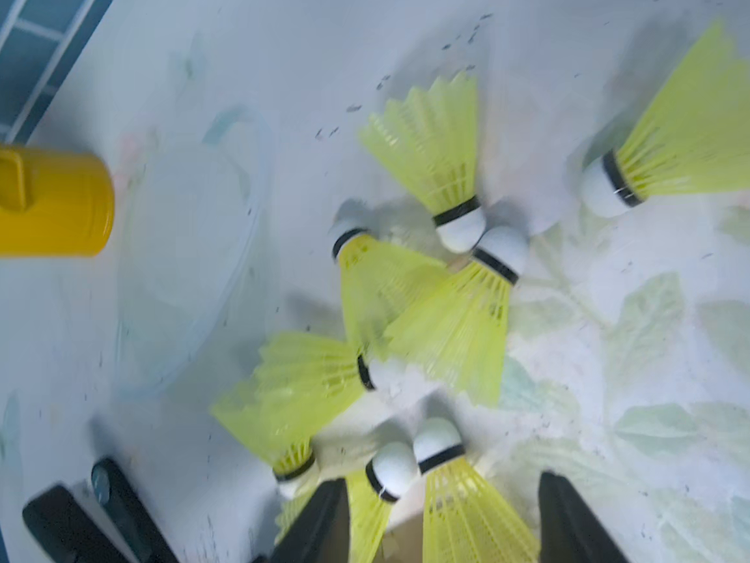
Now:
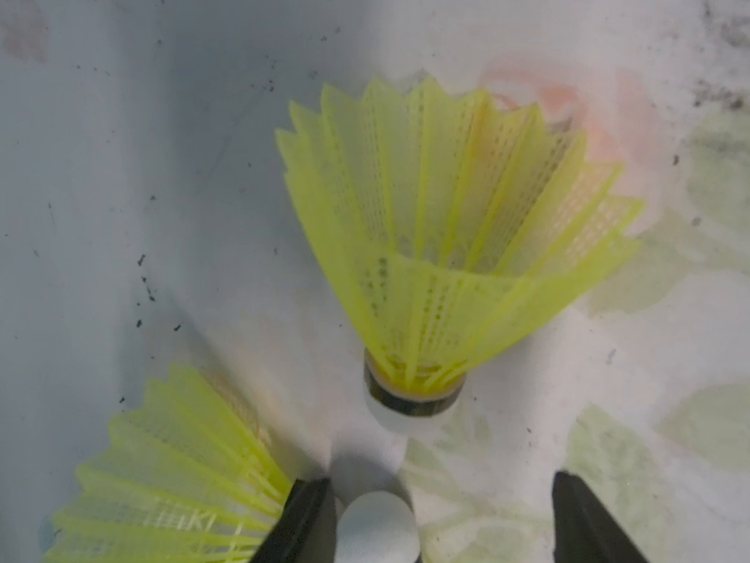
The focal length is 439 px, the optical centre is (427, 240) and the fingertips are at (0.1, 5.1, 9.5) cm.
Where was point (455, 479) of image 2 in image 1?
[562, 262]
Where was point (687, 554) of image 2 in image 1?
[654, 378]
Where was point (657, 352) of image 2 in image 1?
[732, 268]
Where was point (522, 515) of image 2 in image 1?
[583, 304]
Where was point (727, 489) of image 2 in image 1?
[704, 357]
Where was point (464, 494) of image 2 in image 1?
[560, 273]
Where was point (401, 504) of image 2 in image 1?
[524, 247]
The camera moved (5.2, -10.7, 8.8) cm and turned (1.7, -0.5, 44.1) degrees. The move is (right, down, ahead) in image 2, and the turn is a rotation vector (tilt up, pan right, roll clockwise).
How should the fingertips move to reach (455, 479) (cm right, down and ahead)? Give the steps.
Same point in image 1: (562, 262)
Lens distortion: small
Corrected for the turn = (562, 262) rotated by (-1.7, 0.5, -44.1) degrees = (548, 172)
Disparity in y = 172 − 479 = -307 px
Pixels from centre = 172 − 240 = -68 px
Depth = (focal length × move down − pixels from centre × move ahead) ÷ disparity = (439 × (-10.7) − (-68) × 8.8) ÷ (-307) = (-4697.3 − (-598.4)) ÷ (-307) = -4098.9 ÷ (-307) = 13.4 cm
Right of the camera ≈ 0.9 cm
Down from the camera ≈ 6.8 cm
From the fingertips = (right, down, depth) − fingertips = (0.9, 6.8, 13.4) − (0.1, 5.1, 9.5) = (0.8, 1.7, 3.9) cm
Is that point where the fingertips would close? no
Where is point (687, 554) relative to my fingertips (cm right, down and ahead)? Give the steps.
Same point in image 1: (654, 378)
Lens distortion: small
Corrected for the turn = (654, 378) rotated by (-1.7, 0.5, -44.1) degrees = (696, 191)
Disparity in y = 191 − 554 = -363 px
Pixels from centre = 191 − 240 = -49 px
Depth = (focal length × move down − pixels from centre × move ahead) ÷ disparity = (439 × (-10.7) − (-49) × 8.8) ÷ (-363) = (-4697.3 − (-431.2)) ÷ (-363) = -4266.1 ÷ (-363) = 11.8 cm
Right of the camera ≈ 7.0 cm
Down from the camera ≈ 7.9 cm
From the fingertips = (right, down, depth) − fingertips = (7.0, 7.9, 11.8) − (0.1, 5.1, 9.5) = (6.9, 2.8, 2.3) cm
Is that point where the fingertips would close? no
